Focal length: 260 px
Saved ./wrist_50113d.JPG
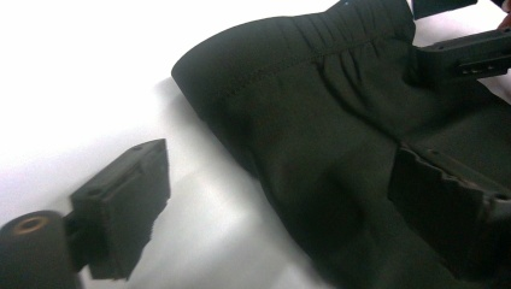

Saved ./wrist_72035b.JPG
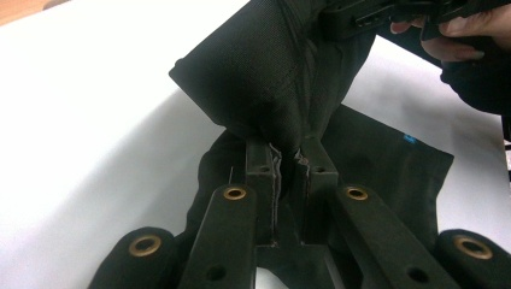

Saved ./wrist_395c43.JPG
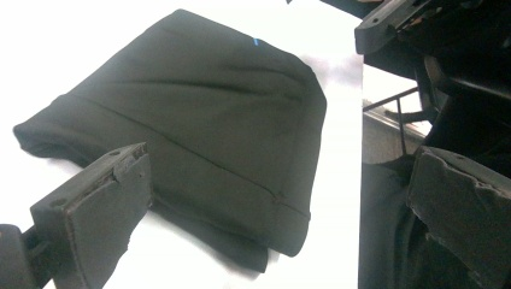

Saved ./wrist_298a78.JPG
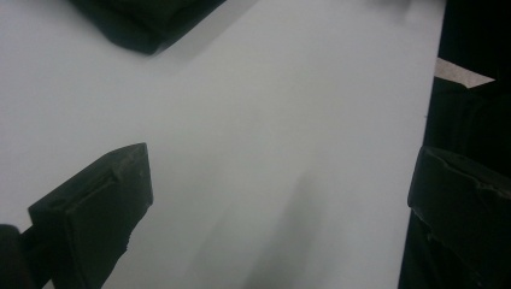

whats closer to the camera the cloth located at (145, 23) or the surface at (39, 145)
the surface at (39, 145)
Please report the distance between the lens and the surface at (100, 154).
5.8 inches
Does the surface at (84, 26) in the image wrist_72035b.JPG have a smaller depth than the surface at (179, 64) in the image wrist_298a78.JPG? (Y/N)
N
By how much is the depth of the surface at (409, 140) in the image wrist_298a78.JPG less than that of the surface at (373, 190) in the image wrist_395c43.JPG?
2.7 inches
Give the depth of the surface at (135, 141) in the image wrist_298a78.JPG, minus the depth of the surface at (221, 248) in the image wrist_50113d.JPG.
2.2 inches
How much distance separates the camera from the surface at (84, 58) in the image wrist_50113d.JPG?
4.8 inches
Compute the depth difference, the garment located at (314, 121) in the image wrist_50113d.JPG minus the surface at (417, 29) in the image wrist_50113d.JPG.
-2.3 inches
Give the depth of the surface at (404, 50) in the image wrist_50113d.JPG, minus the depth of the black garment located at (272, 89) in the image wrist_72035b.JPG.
3.9 inches
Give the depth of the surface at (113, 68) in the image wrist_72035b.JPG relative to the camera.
9.2 inches
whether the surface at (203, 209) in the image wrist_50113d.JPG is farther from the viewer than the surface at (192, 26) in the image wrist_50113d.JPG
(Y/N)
N
